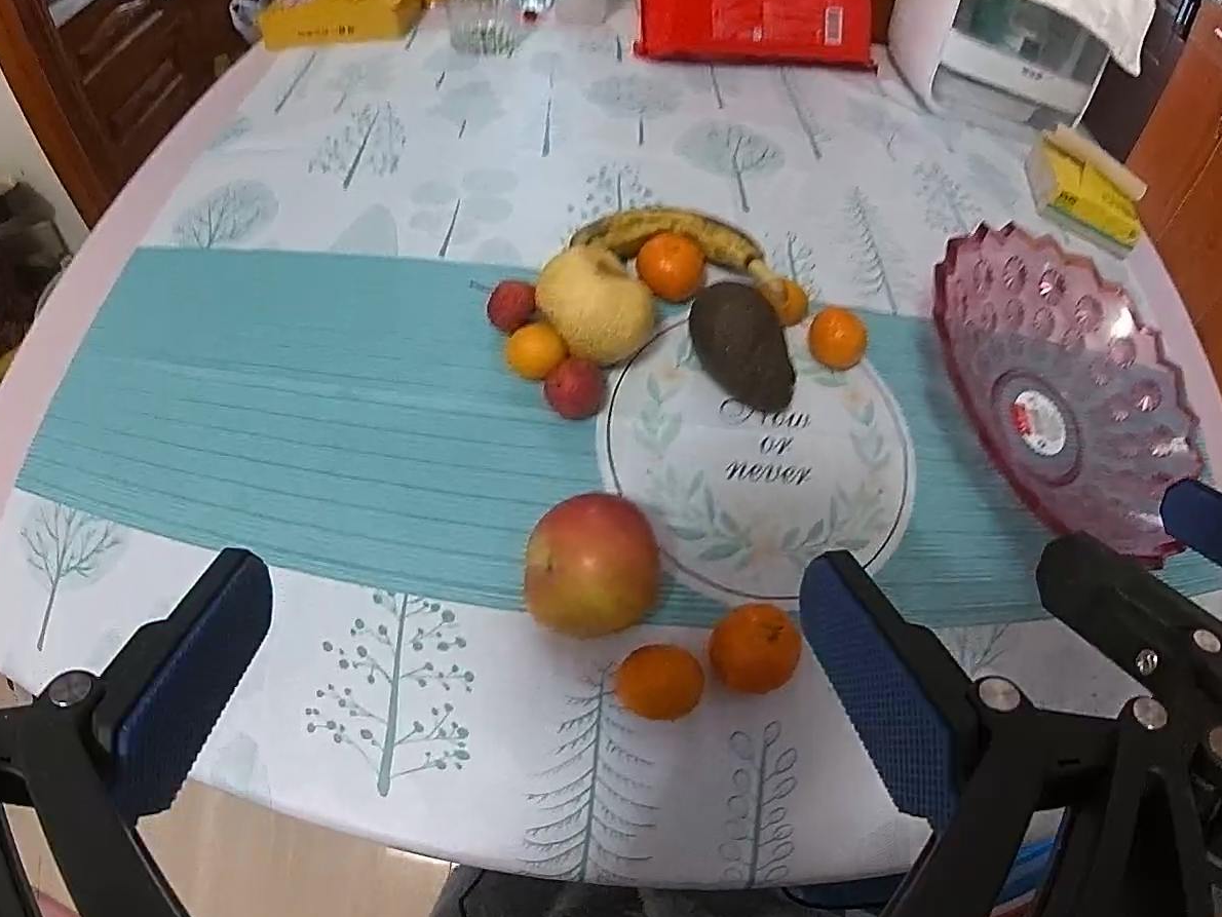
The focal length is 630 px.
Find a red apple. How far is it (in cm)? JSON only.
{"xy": [592, 565], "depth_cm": 25.6}
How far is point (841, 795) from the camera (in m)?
0.24
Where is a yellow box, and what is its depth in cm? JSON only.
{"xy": [340, 10], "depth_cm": 61.1}
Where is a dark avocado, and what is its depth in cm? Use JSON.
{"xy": [740, 344], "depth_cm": 33.6}
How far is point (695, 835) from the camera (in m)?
0.23
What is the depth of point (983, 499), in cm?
32.4
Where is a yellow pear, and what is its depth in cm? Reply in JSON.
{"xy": [595, 305], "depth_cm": 33.8}
